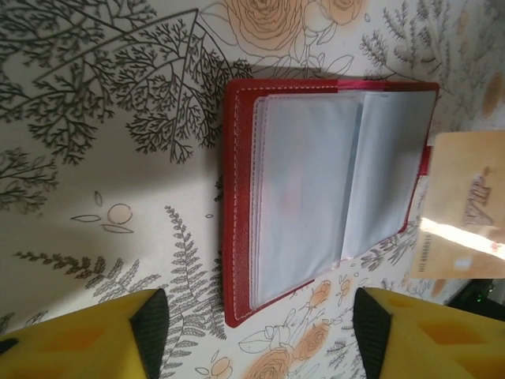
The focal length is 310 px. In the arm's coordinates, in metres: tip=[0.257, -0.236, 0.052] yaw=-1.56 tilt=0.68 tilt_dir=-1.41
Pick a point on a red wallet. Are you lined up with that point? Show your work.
Red wallet: at (327, 157)
Going straight down, the gripper lands at: (199, 251)
Gap right in the image: about 0.060 m
Gap up in the image: about 0.029 m
Image right, in the arm's axes = (cos(yaw), sin(yaw)) = (cos(-1.56), sin(-1.56)) = (0.011, -1.000)
Image up, in the arm's axes = (-sin(yaw), cos(yaw)) = (1.000, 0.011)
Move = gap right * image right + gap up * image up = 0.060 * (0.011, -1.000) + 0.029 * (1.000, 0.011) = (0.030, -0.060) m
Target = tip + move = (0.257, -0.236) + (0.030, -0.060) = (0.287, -0.296) m
Distance to move = sqrt(0.030^2 + (-0.060)^2) = 0.067 m
Lined up (within 0.02 m)? 0.067 >= 0.02, so no
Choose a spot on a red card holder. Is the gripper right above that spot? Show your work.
Red card holder: at (242, 94)
Going straight down, the gripper lands at: (199, 251)
Gap right in the image: about 0.015 m
Gap up in the image: about 0.059 m
Image right, in the arm's axes = (cos(yaw), sin(yaw)) = (cos(-1.56), sin(-1.56)) = (0.011, -1.000)
Image up, in the arm's axes = (-sin(yaw), cos(yaw)) = (1.000, 0.011)
Move = gap right * image right + gap up * image up = 0.015 * (0.011, -1.000) + 0.059 * (1.000, 0.011) = (0.059, -0.014) m
Target = tip + move = (0.257, -0.236) + (0.059, -0.014) = (0.316, -0.250) m
Distance to move = sqrt(0.059^2 + (-0.014)^2) = 0.061 m
Lined up (within 0.02 m)? 0.061 >= 0.02, so no
